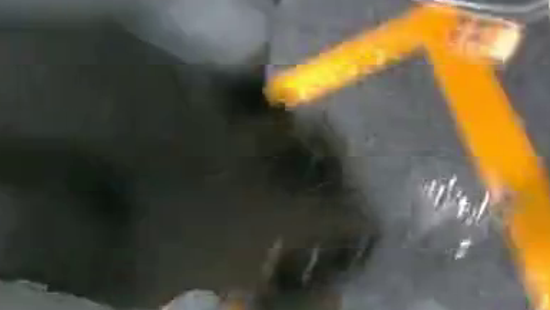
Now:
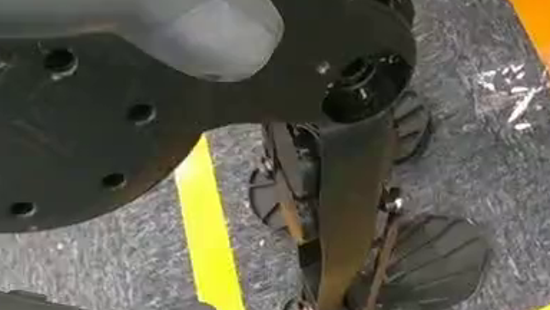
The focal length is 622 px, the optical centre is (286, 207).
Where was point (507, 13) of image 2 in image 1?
[454, 127]
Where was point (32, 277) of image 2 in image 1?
out of view
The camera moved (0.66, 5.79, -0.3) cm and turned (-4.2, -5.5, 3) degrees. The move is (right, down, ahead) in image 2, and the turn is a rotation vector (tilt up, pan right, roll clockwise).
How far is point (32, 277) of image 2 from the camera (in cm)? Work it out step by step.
Match in image 1: out of view, so can't triangulate
Estimated depth ≈ 84.3 cm
